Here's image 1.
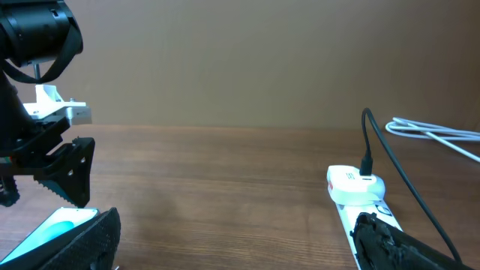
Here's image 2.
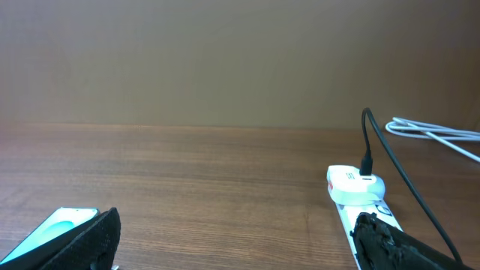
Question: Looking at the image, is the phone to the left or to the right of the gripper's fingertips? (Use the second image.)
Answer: left

